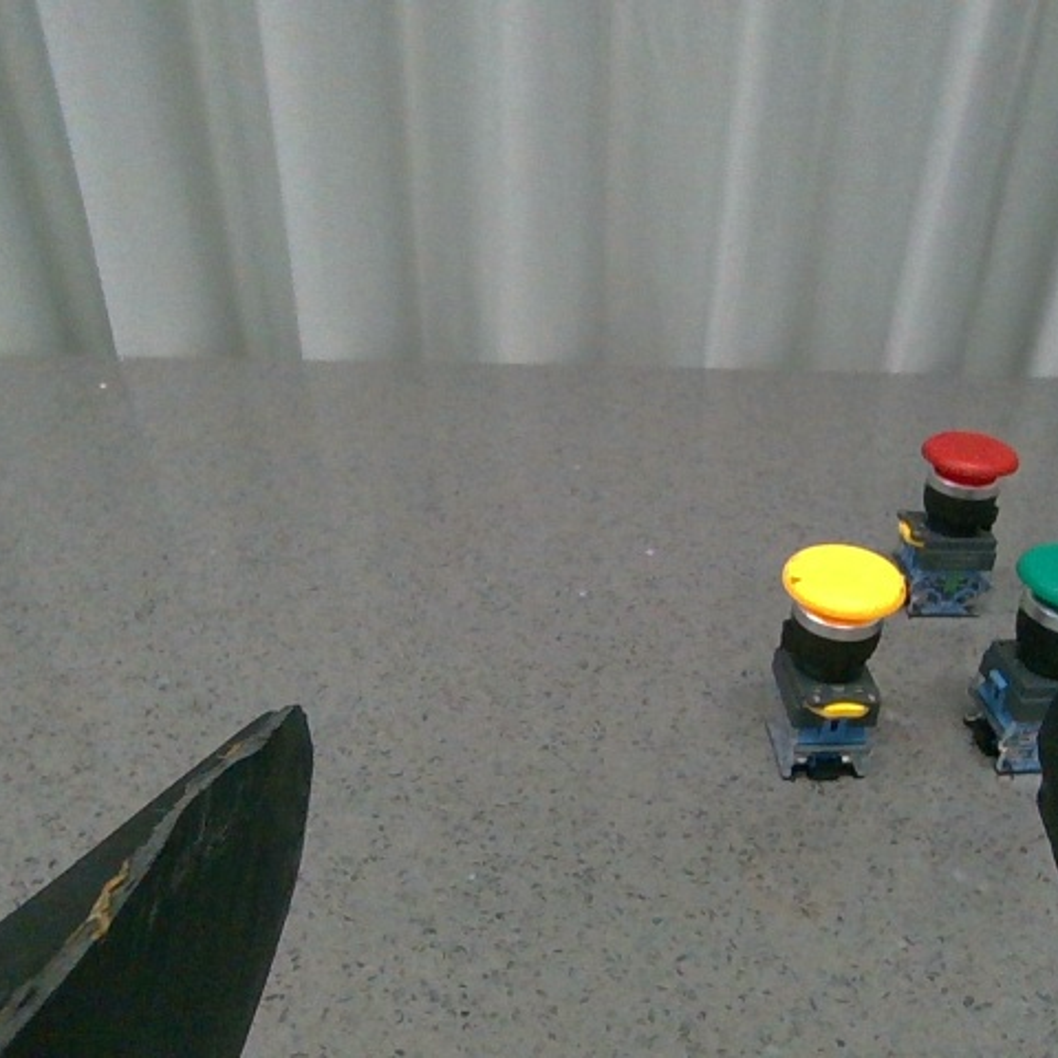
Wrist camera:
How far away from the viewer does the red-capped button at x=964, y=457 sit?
35.7 centimetres

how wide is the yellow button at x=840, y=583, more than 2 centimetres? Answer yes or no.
Yes

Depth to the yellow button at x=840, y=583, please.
27.3 centimetres

